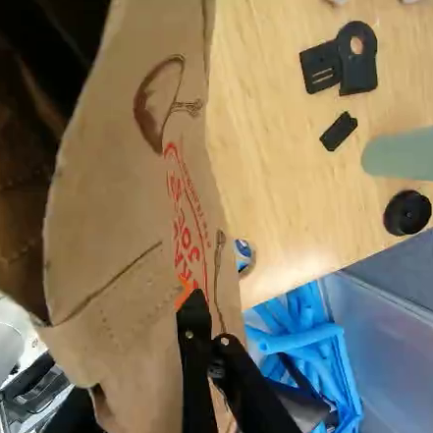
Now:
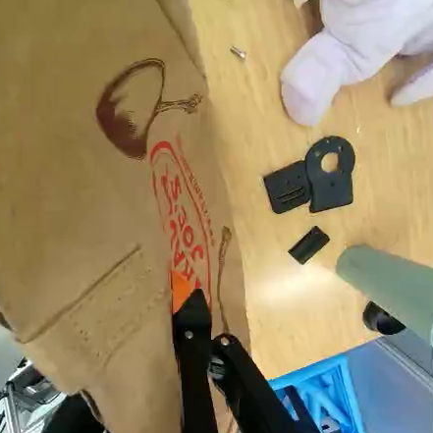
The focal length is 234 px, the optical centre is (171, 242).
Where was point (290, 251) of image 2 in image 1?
[320, 138]
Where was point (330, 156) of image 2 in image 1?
[356, 39]
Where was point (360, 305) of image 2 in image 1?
[382, 205]
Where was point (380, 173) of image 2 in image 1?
[397, 66]
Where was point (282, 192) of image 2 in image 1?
[315, 71]
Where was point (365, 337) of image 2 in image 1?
[386, 242]
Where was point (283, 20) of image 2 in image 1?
out of view
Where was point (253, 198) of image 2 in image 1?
[288, 74]
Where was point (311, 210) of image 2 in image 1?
[340, 93]
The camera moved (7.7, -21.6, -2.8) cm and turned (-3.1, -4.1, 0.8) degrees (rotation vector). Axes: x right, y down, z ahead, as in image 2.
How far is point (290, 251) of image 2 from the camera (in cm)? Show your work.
Match in image 1: (320, 138)
Lens distortion: small
Without the rotation = (320, 138) rotated by (3.1, 4.1, -0.8) degrees = (348, 114)
Parallax in y = 114 − 251 = -137 px
Pixels from centre = 114 − 242 = -128 px
Depth = (focal length × move down − pixels from centre × move ahead) / parallax = (234 × (-21.6) − (-128) × (-2.8)) / (-137) = (-5054.4 − 358.4) / (-137) = -5412.8 / (-137) = 39.5 cm
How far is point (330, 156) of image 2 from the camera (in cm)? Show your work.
Match in image 1: (356, 39)
Lens distortion: too large to triangulate
Estimated depth ≈ 34.8 cm
